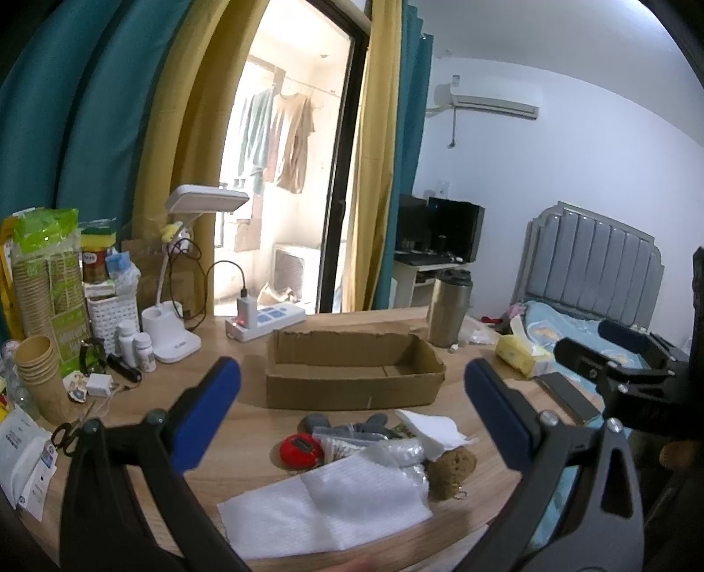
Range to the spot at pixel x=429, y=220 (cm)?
201 centimeters
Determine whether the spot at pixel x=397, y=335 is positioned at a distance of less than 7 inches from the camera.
No
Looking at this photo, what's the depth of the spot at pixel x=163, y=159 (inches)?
18 inches
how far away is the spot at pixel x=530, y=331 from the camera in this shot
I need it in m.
1.24 meters
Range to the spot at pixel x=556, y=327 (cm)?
125 centimeters
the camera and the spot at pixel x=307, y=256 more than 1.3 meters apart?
Yes
